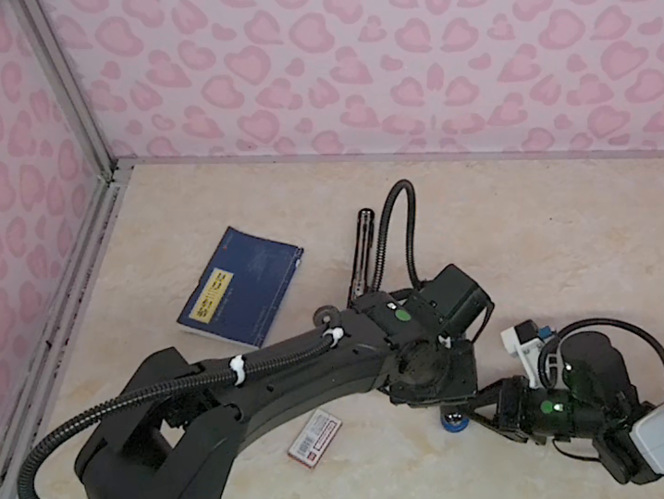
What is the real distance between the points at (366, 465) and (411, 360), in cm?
32.5
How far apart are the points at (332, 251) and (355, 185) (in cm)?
14.5
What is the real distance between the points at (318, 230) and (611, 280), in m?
0.471
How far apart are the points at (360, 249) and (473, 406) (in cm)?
30.4
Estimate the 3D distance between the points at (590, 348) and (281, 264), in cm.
50.3
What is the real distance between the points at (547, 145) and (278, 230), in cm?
50.5
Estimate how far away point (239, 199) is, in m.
1.193
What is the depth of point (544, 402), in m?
0.826
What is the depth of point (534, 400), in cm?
83.3
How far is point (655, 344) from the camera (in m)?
0.857
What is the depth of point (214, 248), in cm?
108.1
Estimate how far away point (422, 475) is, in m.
0.879
